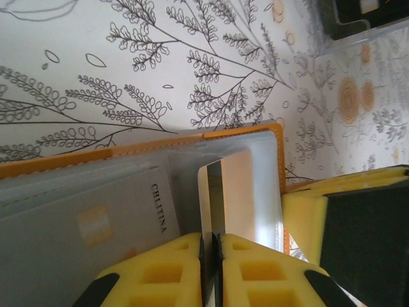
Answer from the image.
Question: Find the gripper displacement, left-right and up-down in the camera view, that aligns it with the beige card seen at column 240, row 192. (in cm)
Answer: 1.4 to the right, 0.2 up

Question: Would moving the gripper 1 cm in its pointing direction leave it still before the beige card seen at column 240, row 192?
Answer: Yes.

